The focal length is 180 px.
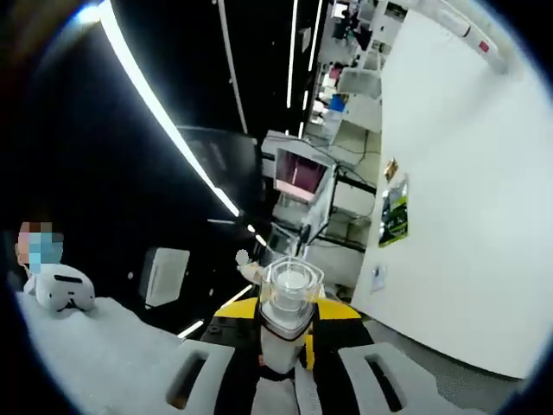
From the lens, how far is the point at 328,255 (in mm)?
1697

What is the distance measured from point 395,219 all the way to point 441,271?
0.19m

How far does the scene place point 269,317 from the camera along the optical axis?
0.09 meters

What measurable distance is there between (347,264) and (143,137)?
2.68m

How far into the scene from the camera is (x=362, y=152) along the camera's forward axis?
10.674ft

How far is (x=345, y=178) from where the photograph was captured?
0.85 m

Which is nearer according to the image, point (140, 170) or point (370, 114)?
point (140, 170)

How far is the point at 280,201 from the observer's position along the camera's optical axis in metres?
5.87

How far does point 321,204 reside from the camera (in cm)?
73.2

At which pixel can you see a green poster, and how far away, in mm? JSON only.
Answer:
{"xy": [394, 213], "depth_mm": 361}

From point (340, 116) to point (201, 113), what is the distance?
218.7 cm

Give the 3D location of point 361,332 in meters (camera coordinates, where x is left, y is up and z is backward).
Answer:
(-0.034, -0.053, -0.067)

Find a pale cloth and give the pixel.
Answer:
(96, 347)

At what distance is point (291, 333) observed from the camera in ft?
0.30

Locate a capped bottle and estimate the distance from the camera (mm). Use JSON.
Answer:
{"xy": [289, 303], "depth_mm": 96}

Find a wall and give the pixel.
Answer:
(467, 198)

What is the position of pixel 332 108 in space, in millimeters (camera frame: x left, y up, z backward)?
(-718, 1765, -2547)

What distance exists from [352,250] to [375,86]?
1709mm

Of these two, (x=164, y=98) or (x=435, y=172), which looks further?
(x=164, y=98)

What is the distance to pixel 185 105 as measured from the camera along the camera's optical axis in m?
1.87

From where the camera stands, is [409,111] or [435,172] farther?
[409,111]

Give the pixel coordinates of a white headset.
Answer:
[60,290]
